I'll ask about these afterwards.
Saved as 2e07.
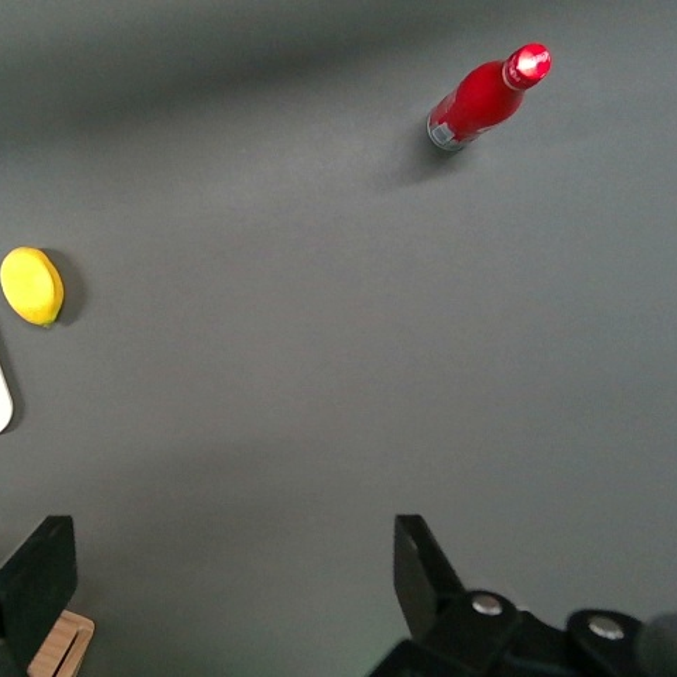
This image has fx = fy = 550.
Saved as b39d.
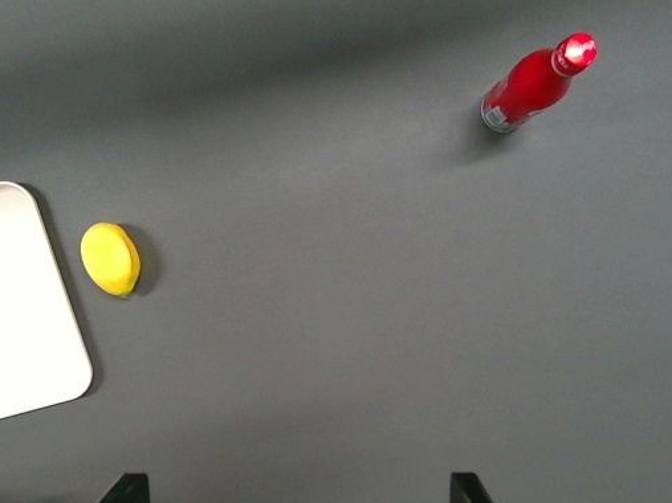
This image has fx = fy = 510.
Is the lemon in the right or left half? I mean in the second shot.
left
